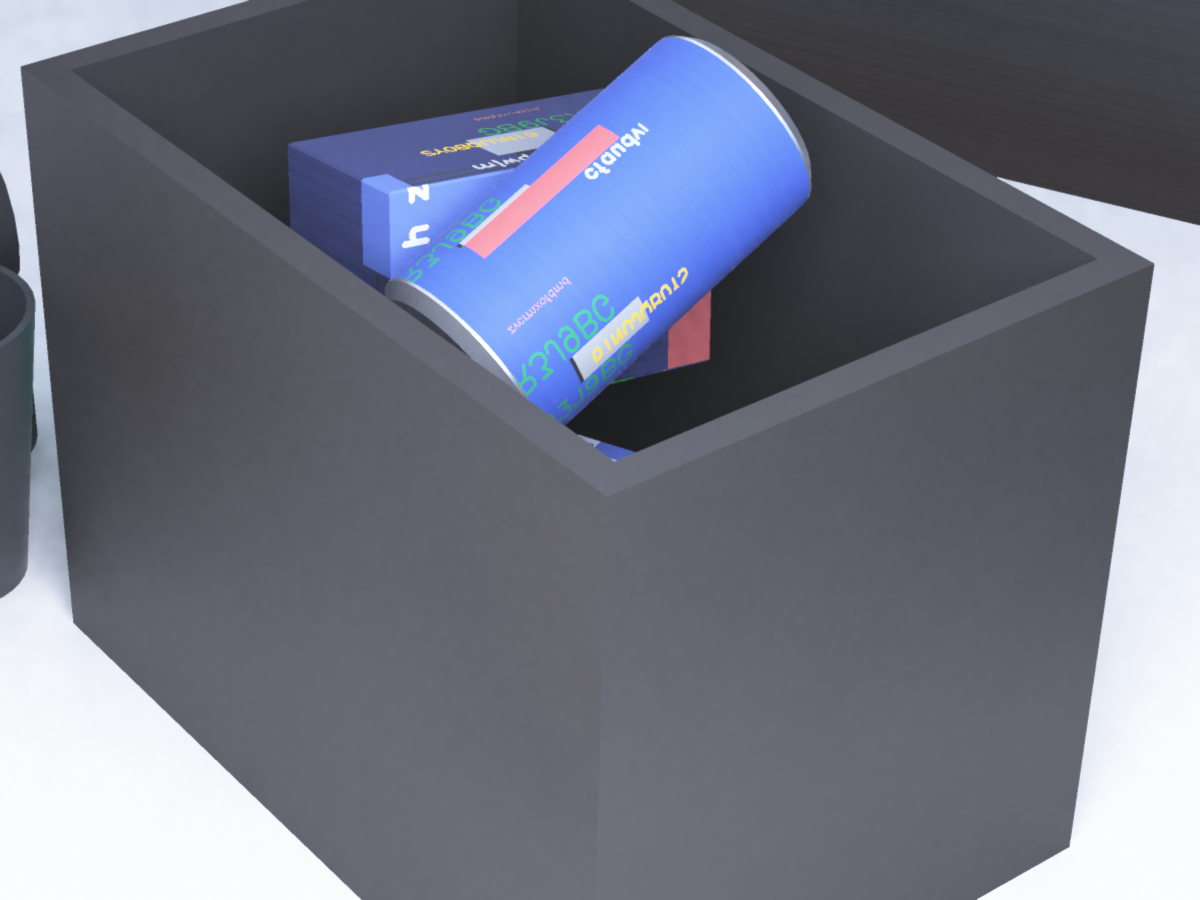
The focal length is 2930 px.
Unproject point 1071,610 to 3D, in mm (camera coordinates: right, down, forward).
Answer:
(144, 49, 896)

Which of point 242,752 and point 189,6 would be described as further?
point 189,6

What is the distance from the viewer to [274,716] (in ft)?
3.081

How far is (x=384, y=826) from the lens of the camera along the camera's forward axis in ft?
2.956

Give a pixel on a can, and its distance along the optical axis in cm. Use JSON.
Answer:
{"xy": [613, 226], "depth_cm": 84.2}

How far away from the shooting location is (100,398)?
3.168 feet

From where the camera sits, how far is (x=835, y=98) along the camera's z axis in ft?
3.031

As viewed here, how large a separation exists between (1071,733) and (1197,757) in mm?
92

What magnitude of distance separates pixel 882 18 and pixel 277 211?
50.1 cm

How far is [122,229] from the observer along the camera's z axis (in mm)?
909

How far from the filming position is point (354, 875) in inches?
36.63

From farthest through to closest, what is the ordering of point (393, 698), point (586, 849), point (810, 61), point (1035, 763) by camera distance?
point (810, 61) > point (1035, 763) > point (393, 698) > point (586, 849)

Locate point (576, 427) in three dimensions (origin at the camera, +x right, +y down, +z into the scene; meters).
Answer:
(-0.009, -0.008, 1.097)

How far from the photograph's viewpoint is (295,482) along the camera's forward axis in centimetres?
87.2

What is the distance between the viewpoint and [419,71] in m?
1.020

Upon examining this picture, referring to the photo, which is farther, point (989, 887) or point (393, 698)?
point (989, 887)

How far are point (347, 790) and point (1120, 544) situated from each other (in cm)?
34.3

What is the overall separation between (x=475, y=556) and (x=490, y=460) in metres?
0.036
